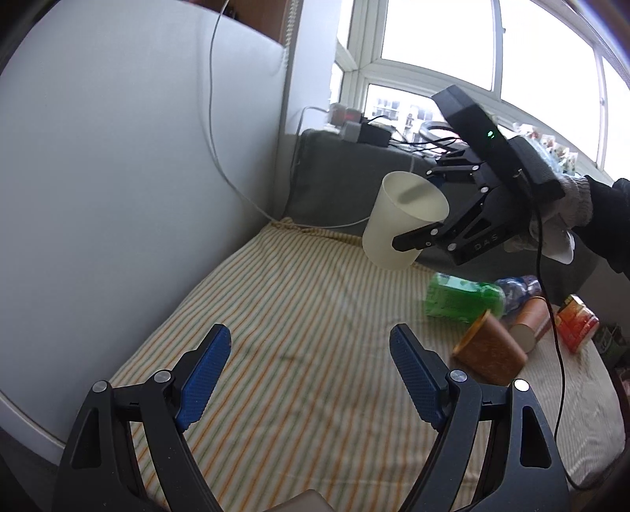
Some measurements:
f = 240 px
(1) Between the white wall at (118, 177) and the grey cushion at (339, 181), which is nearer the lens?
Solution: the white wall
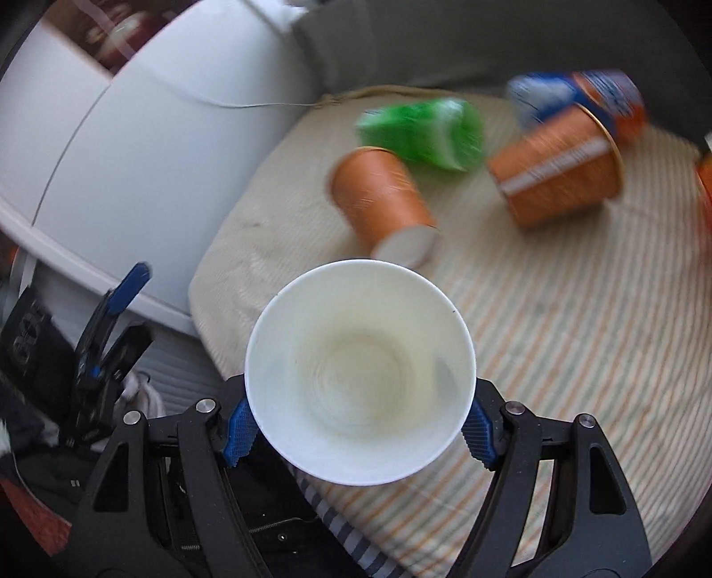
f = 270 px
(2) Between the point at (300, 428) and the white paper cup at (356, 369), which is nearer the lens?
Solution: the point at (300, 428)
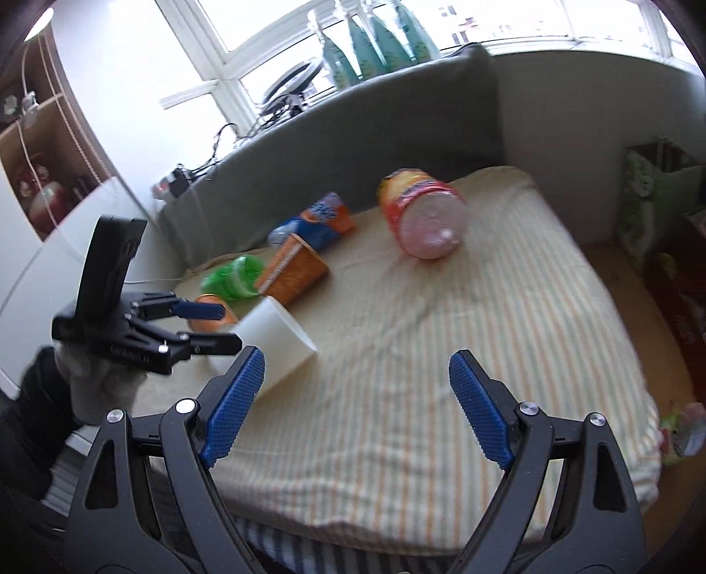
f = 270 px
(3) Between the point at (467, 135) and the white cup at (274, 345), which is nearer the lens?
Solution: the white cup at (274, 345)
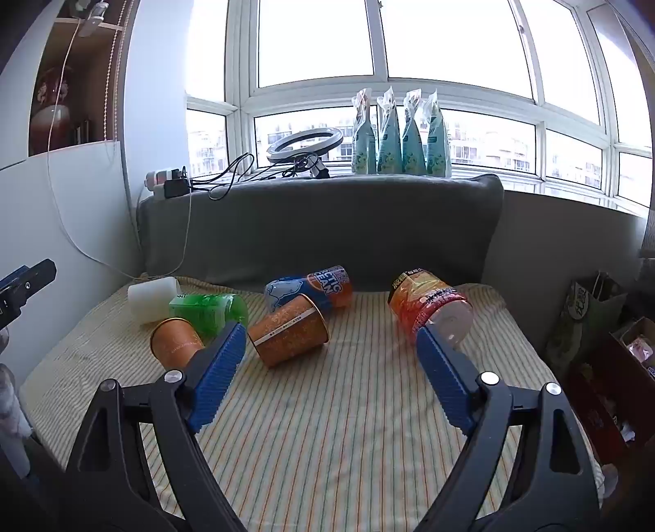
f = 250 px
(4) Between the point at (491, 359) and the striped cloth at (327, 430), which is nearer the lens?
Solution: the striped cloth at (327, 430)
